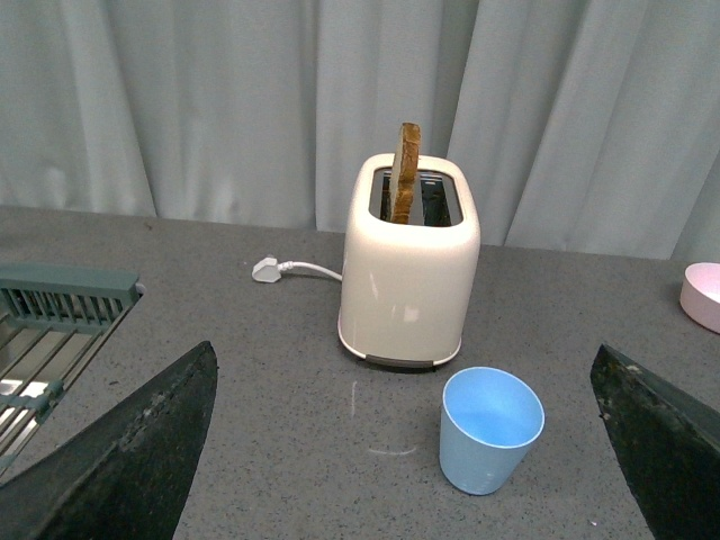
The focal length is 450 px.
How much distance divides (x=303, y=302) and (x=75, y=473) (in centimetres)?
51.1

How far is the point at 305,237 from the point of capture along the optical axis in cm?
71.1

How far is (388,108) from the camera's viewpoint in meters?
0.620

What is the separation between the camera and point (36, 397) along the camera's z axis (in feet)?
1.500

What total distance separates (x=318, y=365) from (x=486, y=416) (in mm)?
182

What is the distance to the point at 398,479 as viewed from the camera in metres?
0.379

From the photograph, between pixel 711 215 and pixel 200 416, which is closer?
pixel 200 416

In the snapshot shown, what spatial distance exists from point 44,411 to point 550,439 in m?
0.496

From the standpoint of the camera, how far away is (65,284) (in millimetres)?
569

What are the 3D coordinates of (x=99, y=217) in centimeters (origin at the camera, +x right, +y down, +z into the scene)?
(-43.2, -9.8, 74.2)

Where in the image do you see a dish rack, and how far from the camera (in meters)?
(51, 326), 0.582 meters

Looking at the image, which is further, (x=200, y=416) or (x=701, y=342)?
(x=701, y=342)

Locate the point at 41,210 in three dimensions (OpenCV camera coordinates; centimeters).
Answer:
(-54.2, -11.2, 75.7)

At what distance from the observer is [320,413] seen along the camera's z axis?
16.92 inches

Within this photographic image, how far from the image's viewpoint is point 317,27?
580 millimetres

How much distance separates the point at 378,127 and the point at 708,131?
0.443 m

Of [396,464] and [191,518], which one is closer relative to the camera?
[191,518]

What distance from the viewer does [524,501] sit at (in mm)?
370
